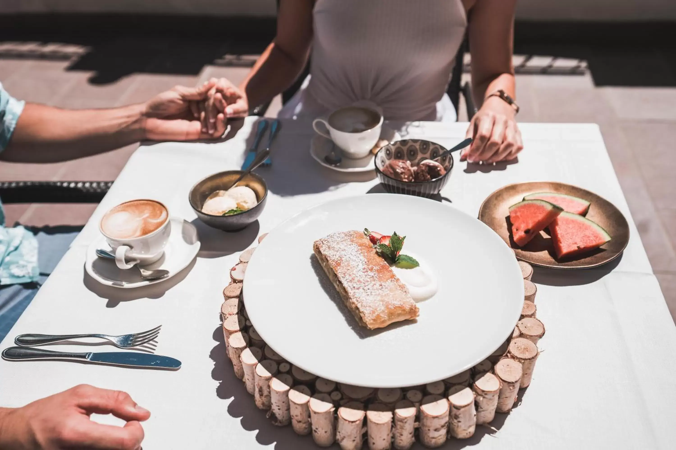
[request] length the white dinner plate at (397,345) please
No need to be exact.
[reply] 32 cm.
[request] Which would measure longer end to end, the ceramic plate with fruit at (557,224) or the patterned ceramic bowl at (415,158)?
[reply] The ceramic plate with fruit.
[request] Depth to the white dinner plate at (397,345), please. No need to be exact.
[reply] 75 cm.
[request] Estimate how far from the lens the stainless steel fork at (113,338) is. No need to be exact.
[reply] 83 cm.
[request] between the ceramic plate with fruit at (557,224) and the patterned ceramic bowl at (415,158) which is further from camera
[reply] The patterned ceramic bowl.
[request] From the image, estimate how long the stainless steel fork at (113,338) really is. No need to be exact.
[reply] 17 cm.
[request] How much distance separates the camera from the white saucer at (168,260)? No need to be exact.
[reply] 93 cm.
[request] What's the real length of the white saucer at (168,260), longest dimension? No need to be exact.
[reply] 15 cm.
